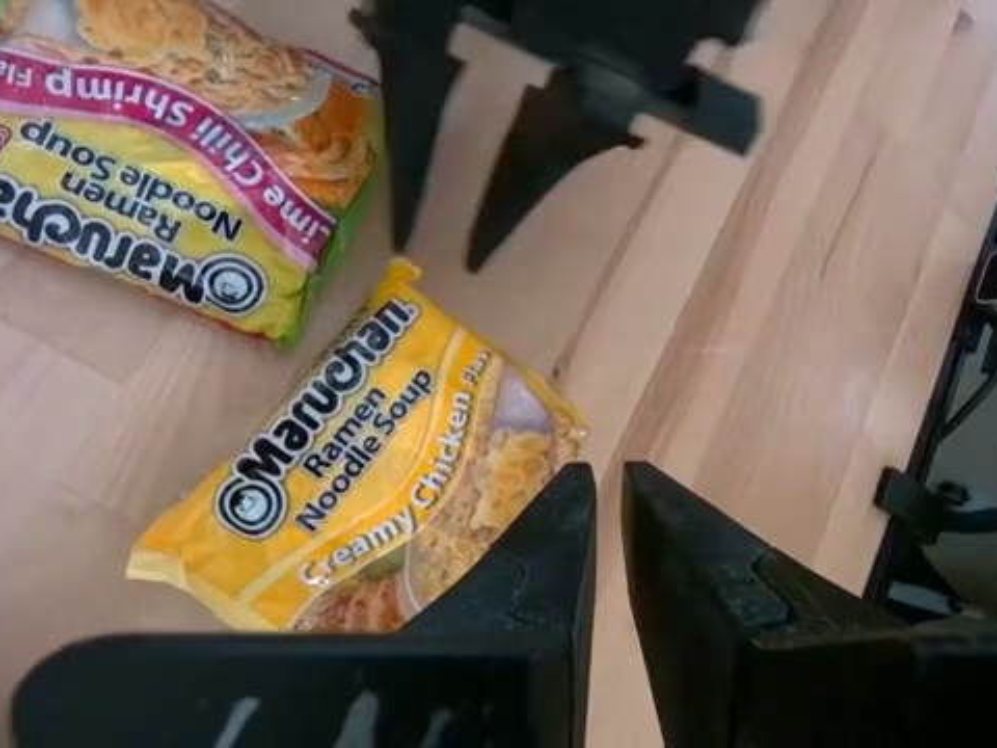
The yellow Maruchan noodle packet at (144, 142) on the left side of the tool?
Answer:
Yes
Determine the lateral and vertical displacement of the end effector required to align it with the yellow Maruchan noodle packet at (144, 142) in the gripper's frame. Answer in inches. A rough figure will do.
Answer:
In the gripper's frame, pointing the fingers straight at the yellow Maruchan noodle packet at (144, 142) calls for a shift of 6 in to the left and 2 in up.
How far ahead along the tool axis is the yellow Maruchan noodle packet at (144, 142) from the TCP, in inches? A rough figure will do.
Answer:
The approach-axis offset between the TCP and the yellow Maruchan noodle packet at (144, 142) is 5 in.
